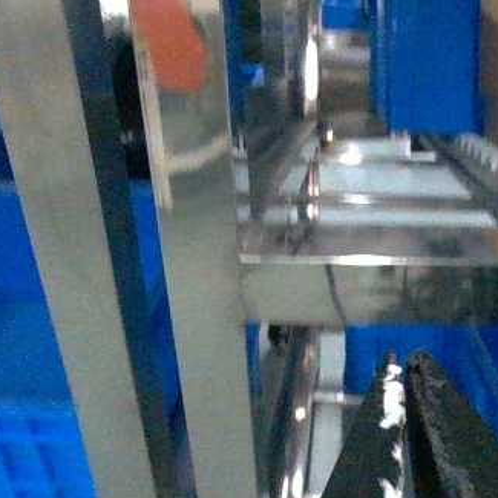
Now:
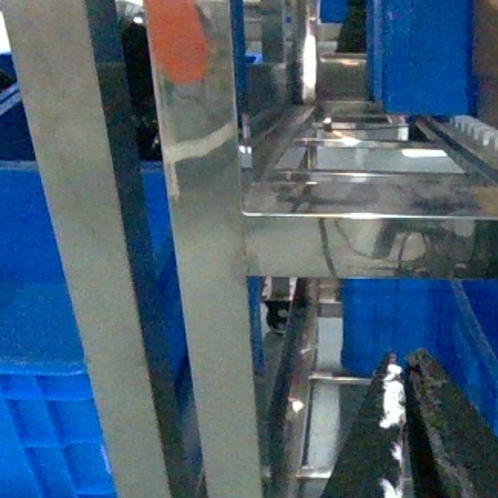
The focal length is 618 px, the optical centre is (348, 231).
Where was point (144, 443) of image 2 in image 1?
[138, 491]
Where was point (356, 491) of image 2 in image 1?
on the gripper
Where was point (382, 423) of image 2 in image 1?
on the gripper
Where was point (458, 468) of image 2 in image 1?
on the gripper
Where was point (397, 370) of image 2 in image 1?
on the gripper
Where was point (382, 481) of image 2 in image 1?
on the gripper
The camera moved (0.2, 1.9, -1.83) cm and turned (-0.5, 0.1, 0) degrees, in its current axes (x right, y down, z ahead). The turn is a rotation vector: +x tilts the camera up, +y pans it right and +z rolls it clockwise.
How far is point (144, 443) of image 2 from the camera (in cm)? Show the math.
In image 1: (138, 491)
Lens distortion: small
Without the rotation = (138, 491) rotated by (0.5, -0.1, 0) degrees = (138, 485)
Parallax in y = 485 - 443 = 42 px
Pixels from centre = 485 - 231 = 254 px
Depth = (focal length * move down - pixels from centre * move ahead) / parallax = (618 * 1.9 - 254 * (-1.83)) / 42 = (1174.2 - (-464.82)) / 42 = 1639.02 / 42 = 39.0 cm
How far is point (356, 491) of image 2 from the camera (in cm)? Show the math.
In image 1: it moves with the camera, so can't triangulate
Depth ~ 6.8 cm
